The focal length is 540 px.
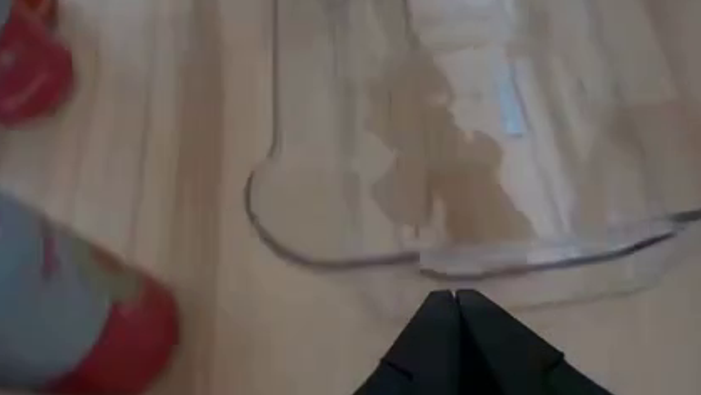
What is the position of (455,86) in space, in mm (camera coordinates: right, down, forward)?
(58, -60, 294)

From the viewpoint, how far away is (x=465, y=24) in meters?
0.31

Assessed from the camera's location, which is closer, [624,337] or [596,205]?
[624,337]

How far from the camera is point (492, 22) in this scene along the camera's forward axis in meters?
0.31

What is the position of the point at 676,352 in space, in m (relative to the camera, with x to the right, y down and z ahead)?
(0.136, 0.065, 0.212)

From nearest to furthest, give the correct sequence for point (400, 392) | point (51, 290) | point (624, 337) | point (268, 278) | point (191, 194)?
point (400, 392)
point (51, 290)
point (624, 337)
point (268, 278)
point (191, 194)

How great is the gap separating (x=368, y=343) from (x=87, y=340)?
11.3cm

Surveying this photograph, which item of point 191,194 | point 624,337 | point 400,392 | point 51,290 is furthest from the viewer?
point 191,194

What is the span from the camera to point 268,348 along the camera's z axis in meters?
0.25

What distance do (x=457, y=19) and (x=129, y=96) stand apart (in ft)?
0.67

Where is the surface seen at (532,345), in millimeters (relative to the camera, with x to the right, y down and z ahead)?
(26, 21, 76)

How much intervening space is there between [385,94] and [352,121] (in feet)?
0.08

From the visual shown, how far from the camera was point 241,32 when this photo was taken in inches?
13.65

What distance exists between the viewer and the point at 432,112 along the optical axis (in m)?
0.29

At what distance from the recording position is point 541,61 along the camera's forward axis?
28.9cm

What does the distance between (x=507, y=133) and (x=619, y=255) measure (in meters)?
0.08

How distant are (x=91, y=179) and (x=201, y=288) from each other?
103mm

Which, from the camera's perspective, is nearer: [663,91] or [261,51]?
[663,91]

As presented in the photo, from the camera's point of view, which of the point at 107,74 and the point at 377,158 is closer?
the point at 377,158

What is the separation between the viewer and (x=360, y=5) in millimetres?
335

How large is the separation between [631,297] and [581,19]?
0.16 metres

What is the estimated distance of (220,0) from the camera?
0.36 metres

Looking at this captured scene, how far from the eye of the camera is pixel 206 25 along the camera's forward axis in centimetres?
35.6
